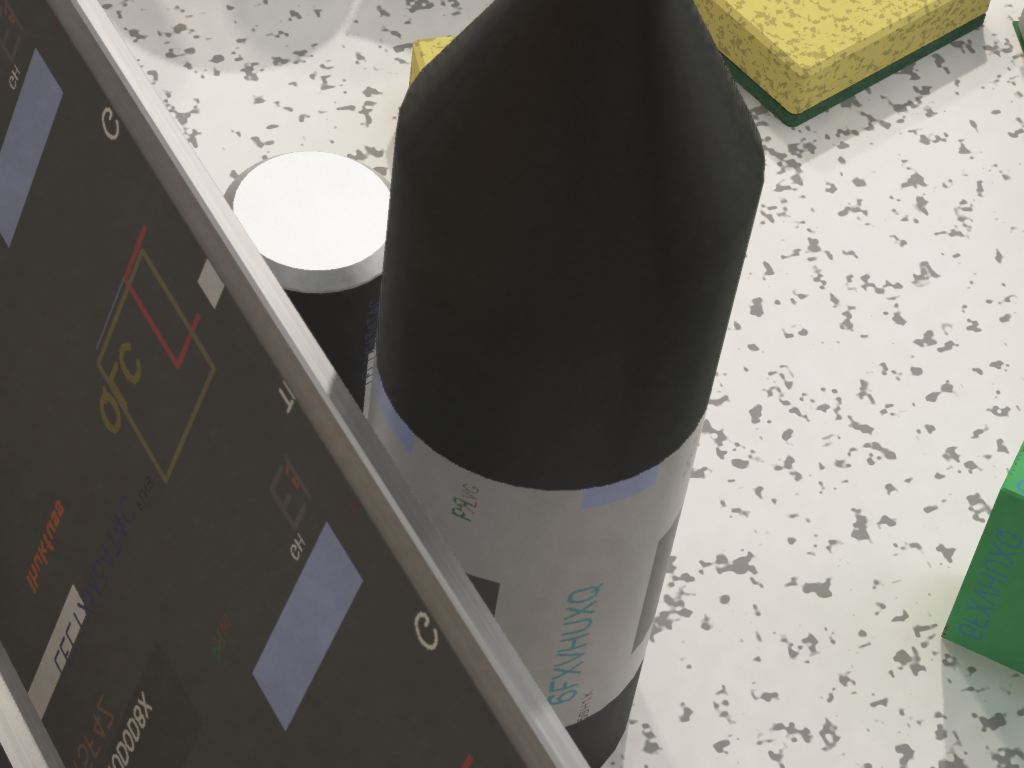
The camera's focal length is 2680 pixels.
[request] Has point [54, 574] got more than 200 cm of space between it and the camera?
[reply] no
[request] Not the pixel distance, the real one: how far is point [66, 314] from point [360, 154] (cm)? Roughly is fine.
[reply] 24
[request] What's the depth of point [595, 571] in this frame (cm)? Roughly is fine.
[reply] 70
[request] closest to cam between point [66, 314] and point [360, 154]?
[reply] point [66, 314]
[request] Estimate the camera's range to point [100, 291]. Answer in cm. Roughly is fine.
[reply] 71
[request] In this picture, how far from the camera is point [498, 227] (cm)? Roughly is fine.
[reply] 60
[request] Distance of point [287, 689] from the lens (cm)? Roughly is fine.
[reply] 65
